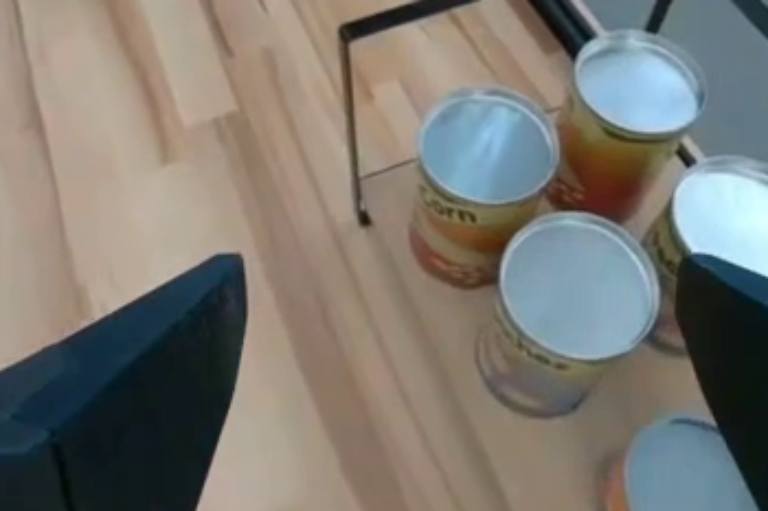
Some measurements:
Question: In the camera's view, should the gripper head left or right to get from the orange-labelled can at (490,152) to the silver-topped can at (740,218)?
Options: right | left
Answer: right

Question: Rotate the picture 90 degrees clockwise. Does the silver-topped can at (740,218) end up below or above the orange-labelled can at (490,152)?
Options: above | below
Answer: below

